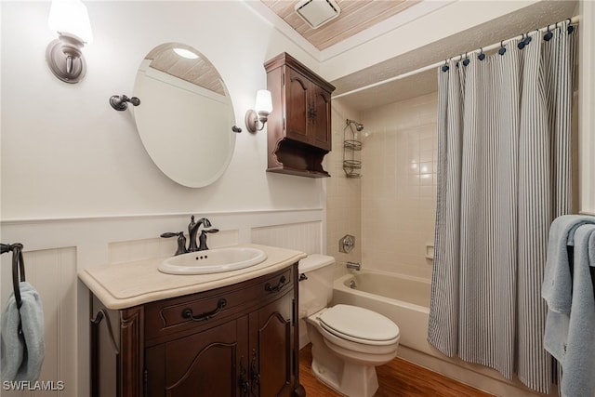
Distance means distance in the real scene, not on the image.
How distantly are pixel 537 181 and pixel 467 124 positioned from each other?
0.53m

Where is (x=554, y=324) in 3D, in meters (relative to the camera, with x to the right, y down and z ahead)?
(1.01, 0.49, 0.96)

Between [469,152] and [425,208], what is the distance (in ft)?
3.13

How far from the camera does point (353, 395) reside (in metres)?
1.45

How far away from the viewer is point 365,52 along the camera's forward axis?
6.38ft

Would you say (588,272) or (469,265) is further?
(469,265)

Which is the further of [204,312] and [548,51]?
[548,51]

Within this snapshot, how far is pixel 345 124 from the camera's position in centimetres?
258

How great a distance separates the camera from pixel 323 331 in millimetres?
1521

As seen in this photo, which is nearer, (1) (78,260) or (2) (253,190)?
(1) (78,260)

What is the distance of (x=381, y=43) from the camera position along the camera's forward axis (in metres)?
1.86

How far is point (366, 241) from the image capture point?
2.82 metres

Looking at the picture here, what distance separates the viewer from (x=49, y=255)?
89cm

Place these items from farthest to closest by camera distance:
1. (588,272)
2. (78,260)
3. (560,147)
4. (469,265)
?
1. (469,265)
2. (560,147)
3. (78,260)
4. (588,272)

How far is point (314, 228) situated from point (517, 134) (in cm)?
148

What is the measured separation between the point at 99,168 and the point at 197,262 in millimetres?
571

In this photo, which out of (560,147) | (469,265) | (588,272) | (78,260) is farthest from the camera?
(469,265)

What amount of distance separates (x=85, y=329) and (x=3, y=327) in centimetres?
38

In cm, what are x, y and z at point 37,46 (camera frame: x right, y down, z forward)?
(-93, -54, 87)

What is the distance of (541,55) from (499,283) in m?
1.34

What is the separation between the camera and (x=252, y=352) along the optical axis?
0.95 m

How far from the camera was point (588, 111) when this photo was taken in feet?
3.53

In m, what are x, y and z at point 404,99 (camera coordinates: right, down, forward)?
(1.13, -1.05, 2.56)
